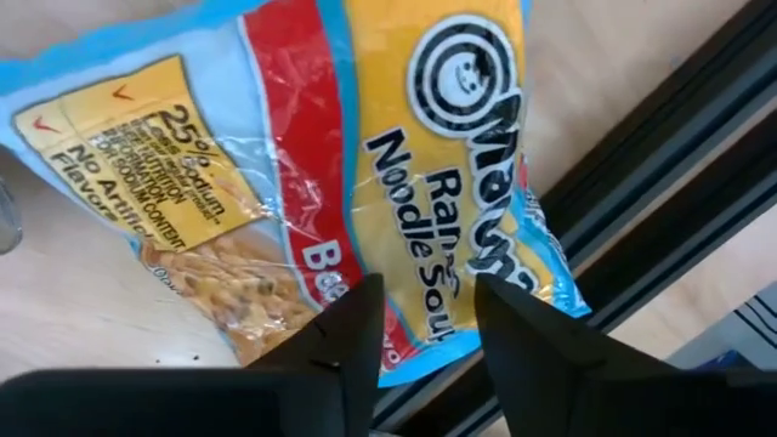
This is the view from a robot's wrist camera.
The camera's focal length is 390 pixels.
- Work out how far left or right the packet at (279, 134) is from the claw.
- 3.4 centimetres to the left
